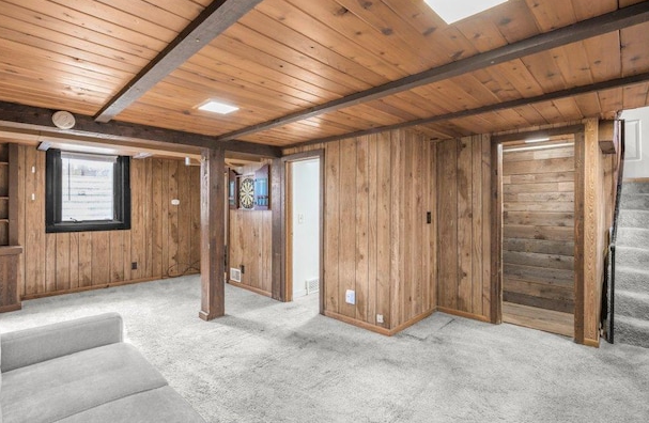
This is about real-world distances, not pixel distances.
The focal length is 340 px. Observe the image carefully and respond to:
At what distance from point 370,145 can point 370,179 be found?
14.9 inches

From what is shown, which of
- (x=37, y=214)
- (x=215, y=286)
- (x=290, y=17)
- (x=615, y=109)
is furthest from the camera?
(x=37, y=214)

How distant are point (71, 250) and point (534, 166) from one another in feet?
22.9

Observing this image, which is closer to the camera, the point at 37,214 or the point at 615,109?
the point at 615,109

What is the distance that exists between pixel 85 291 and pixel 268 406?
4544 mm

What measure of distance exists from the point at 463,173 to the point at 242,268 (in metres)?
3.60

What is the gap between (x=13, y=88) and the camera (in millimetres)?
2340

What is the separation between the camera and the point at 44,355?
1.95m

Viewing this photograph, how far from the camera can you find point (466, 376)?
2706 mm

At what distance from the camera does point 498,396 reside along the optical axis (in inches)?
95.8

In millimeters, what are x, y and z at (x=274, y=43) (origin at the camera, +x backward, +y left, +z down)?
(-1742, 258, -860)

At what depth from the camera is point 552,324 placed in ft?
13.1

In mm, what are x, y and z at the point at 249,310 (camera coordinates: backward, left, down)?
(-4361, 961, 1267)

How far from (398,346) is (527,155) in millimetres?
3428

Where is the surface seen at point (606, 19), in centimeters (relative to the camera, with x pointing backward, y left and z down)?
(-150, -122, -83)

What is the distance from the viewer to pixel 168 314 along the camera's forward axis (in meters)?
4.17

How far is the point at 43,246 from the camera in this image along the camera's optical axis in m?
5.00

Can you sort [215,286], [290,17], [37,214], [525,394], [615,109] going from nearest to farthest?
[290,17]
[525,394]
[615,109]
[215,286]
[37,214]

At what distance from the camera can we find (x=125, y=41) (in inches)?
66.9

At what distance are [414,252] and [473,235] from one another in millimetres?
774

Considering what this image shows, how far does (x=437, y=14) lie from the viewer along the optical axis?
1494 millimetres

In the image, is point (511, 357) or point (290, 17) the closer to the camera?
point (290, 17)

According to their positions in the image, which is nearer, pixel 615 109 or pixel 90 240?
pixel 615 109
